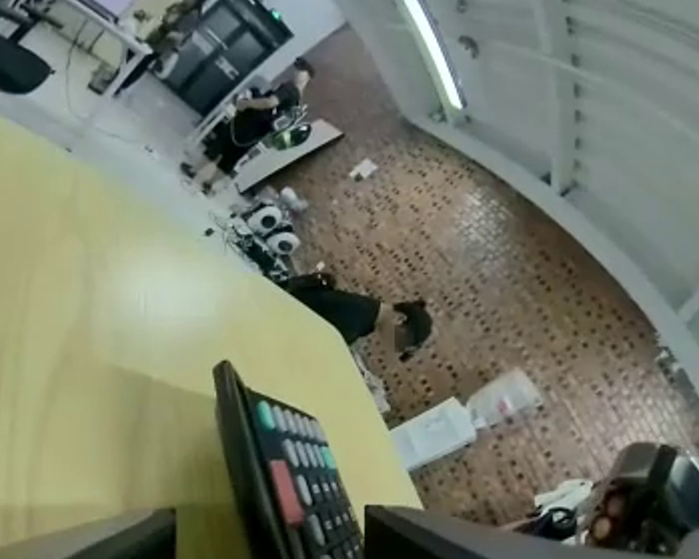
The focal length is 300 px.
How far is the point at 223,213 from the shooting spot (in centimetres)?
299.9

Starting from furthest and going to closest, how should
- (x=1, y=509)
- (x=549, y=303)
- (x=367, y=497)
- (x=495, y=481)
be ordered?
(x=549, y=303) → (x=495, y=481) → (x=367, y=497) → (x=1, y=509)

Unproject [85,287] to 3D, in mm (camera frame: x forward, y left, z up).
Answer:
(129, 142, 4)

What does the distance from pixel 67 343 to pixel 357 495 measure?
0.872ft

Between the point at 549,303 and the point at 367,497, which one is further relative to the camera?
the point at 549,303

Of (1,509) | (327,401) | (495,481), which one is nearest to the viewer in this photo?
(1,509)

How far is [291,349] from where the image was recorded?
1.037 ft

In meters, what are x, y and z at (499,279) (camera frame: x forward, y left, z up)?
(2.642, -1.282, 0.038)

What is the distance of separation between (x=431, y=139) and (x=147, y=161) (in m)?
3.142

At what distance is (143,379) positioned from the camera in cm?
12.4

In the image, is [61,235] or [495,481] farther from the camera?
[495,481]

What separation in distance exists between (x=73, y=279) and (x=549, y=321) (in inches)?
109.33

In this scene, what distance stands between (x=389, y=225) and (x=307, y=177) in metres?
1.728

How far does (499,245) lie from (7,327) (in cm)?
311.3

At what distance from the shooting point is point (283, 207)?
415.3 cm

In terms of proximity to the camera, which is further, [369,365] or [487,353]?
[369,365]

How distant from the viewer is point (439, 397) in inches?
92.31

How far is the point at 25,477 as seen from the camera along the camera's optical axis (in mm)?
48

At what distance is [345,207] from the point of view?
3.868m

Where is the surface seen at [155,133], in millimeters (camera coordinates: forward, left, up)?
(2945, 2021, 1763)

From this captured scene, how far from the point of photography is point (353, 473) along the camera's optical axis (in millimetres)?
260

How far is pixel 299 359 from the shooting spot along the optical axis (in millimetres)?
320

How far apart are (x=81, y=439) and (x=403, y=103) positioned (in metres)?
4.582
